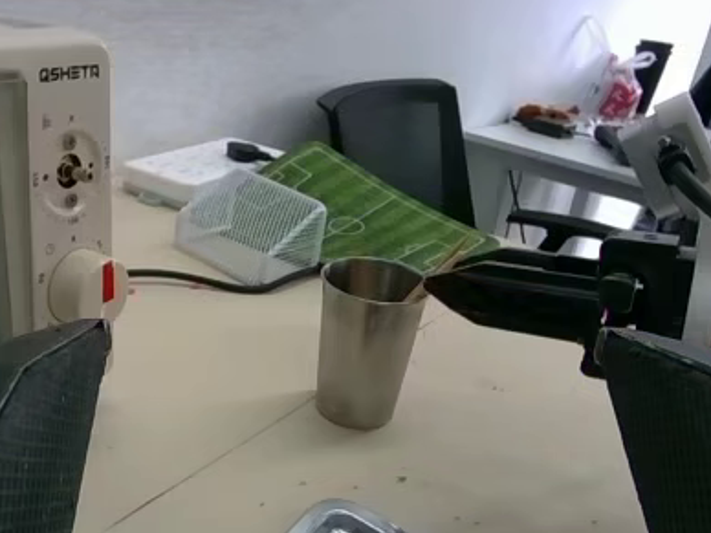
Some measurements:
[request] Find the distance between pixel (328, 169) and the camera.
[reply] 77.9 centimetres
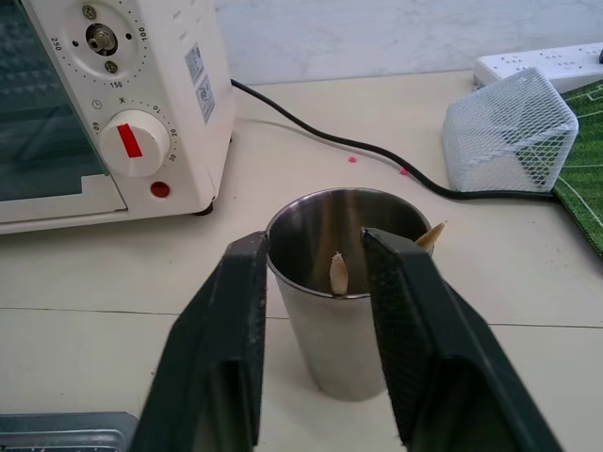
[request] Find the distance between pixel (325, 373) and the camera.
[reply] 16.2 centimetres
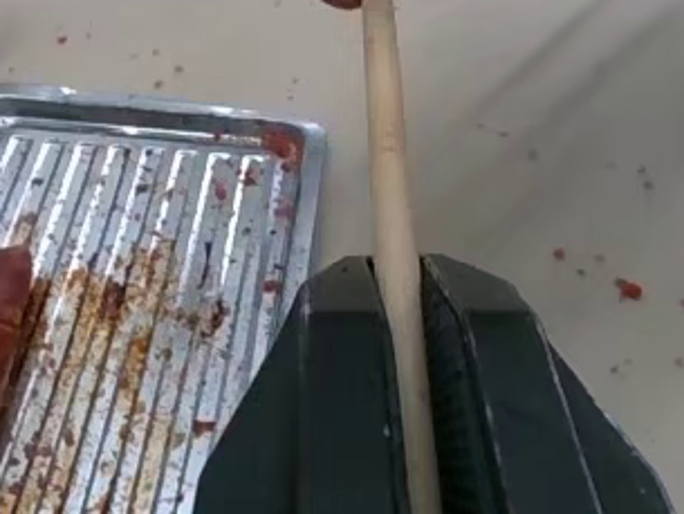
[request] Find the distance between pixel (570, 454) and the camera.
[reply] 6.5 centimetres
